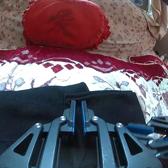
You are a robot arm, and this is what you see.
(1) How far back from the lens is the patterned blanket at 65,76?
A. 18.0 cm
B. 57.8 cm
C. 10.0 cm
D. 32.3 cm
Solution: A
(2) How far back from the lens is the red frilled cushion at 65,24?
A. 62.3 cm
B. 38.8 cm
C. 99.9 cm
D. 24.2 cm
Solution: D
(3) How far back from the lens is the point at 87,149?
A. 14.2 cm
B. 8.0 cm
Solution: B
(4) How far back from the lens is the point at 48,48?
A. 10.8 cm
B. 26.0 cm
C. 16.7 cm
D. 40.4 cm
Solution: B
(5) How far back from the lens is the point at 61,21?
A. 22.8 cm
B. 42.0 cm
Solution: A
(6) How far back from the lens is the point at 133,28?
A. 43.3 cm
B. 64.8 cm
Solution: A
